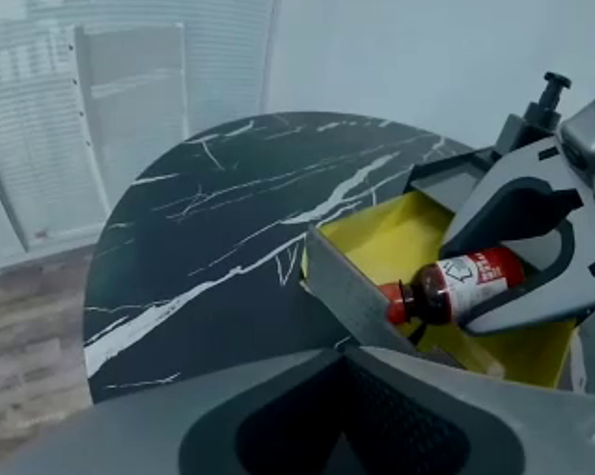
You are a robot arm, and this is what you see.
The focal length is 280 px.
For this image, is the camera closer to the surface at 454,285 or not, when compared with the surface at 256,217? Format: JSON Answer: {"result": true}
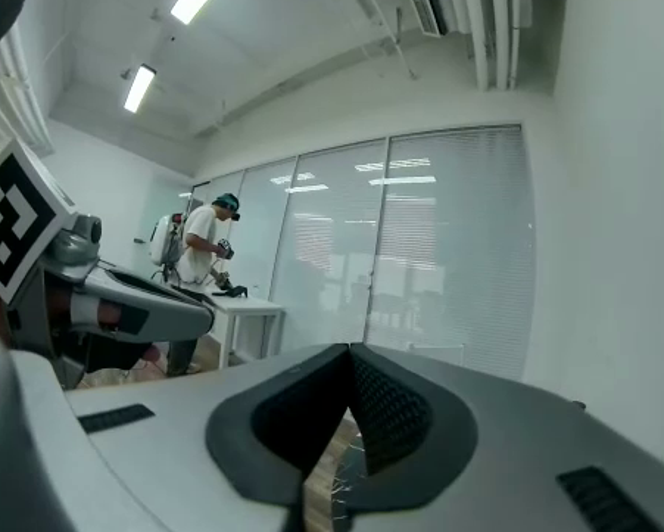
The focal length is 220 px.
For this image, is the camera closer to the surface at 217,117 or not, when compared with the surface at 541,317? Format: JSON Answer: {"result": false}
